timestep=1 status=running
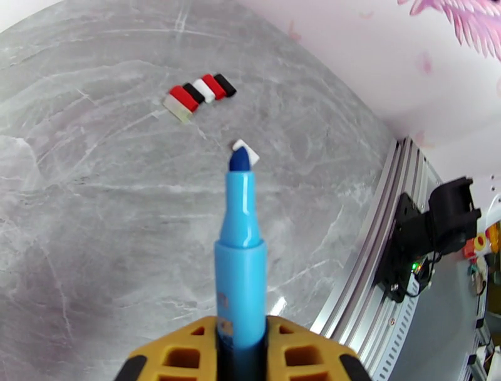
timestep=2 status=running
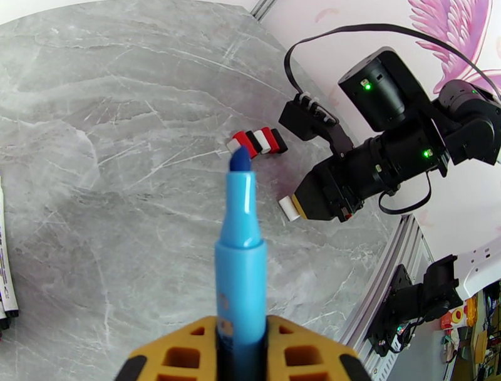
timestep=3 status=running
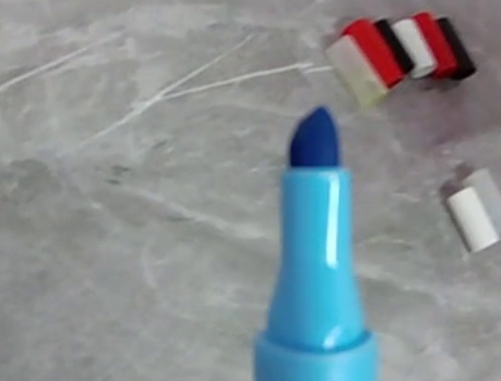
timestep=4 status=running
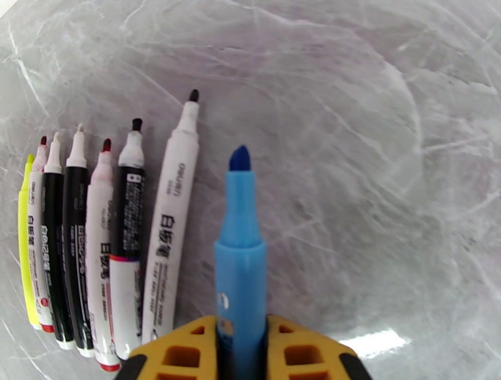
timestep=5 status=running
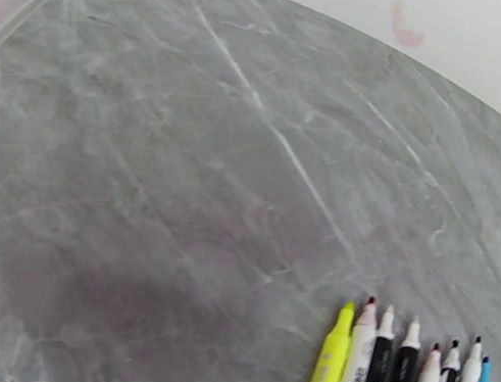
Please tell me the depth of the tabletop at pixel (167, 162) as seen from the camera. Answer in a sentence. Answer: The camera depth at the tabletop at pixel (167, 162) is 285 millimeters.
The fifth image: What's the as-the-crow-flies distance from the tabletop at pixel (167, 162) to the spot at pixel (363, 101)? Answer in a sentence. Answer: A string stretched from the tabletop at pixel (167, 162) to the spot at pixel (363, 101) would measure 203 millimeters.
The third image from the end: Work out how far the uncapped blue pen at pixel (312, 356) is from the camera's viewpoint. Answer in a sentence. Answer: The camera sees the uncapped blue pen at pixel (312, 356) at a depth of 64 millimeters.
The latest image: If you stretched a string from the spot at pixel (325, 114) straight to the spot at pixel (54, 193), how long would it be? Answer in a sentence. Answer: The distance from the spot at pixel (325, 114) to the spot at pixel (54, 193) is 228 millimeters.
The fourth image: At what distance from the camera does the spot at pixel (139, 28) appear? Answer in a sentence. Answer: The spot at pixel (139, 28) lies at roughly 133 millimeters from the camera.
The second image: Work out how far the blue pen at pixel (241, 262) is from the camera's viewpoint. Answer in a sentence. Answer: The camera's distance to the blue pen at pixel (241, 262) comes out to 65 millimeters.
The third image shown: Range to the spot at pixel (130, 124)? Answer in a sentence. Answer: In camera coordinates, the spot at pixel (130, 124) has a depth of 254 millimeters.
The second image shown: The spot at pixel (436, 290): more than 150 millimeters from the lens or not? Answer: yes
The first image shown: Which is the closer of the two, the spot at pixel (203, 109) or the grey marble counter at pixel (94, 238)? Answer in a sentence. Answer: Between the spot at pixel (203, 109) and the grey marble counter at pixel (94, 238), the one more in the foreground is the grey marble counter at pixel (94, 238).
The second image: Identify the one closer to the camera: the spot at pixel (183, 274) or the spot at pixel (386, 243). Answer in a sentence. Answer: Weighing the spot at pixel (183, 274) against the spot at pixel (386, 243) for camera distance, the nearer is the spot at pixel (183, 274).
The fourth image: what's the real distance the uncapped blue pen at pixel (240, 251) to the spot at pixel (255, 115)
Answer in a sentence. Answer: A string stretched from the uncapped blue pen at pixel (240, 251) to the spot at pixel (255, 115) would measure 76 millimeters.
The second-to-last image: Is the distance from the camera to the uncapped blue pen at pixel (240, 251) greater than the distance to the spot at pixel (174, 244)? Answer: no
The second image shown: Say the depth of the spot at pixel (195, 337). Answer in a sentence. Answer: Relative to the camera, the spot at pixel (195, 337) sits at a depth of 71 millimeters.
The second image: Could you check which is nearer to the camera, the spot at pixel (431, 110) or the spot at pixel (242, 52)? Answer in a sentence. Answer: The spot at pixel (431, 110) and the spot at pixel (242, 52) differ in depth, and the closer of them is the spot at pixel (431, 110).
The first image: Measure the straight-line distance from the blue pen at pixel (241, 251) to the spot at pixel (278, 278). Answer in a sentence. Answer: The distance of the blue pen at pixel (241, 251) from the spot at pixel (278, 278) is about 211 millimeters.
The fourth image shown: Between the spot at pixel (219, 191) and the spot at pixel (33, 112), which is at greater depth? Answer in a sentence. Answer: Measured from the camera, the farther of the spot at pixel (219, 191) and the spot at pixel (33, 112) is the spot at pixel (33, 112).
